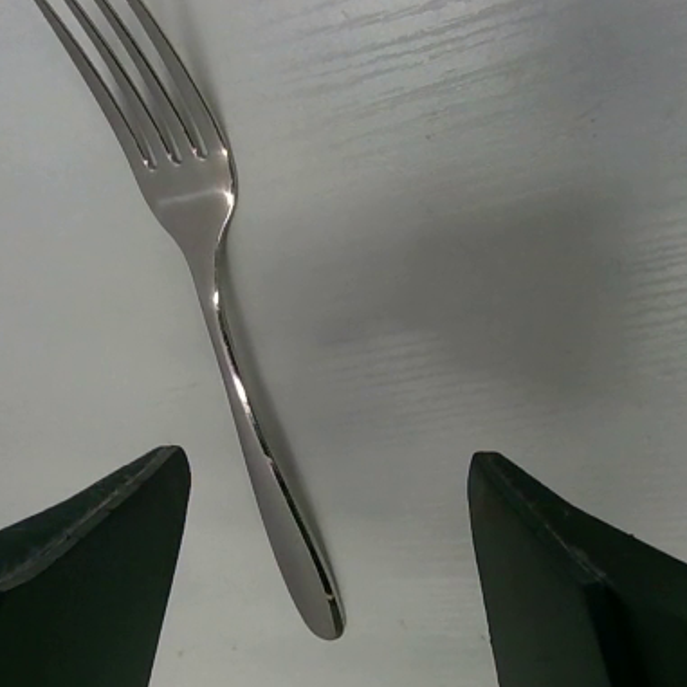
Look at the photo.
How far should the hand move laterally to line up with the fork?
39 millimetres to the left or so.
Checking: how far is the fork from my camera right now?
165 millimetres, roughly.
